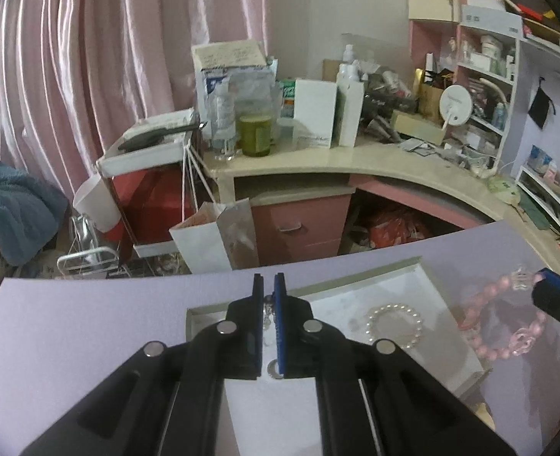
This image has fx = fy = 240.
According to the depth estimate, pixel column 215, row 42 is 60.7 cm from the camera.
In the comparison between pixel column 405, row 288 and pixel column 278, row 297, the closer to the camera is pixel column 278, row 297.
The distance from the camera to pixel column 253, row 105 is 52.0 cm.
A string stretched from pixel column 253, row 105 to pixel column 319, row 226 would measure 39.8 cm.
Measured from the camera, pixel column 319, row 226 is 71.8 cm away.
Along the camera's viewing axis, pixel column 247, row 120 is 50.2 cm out.
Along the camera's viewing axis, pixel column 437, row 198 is 56.2 cm out.
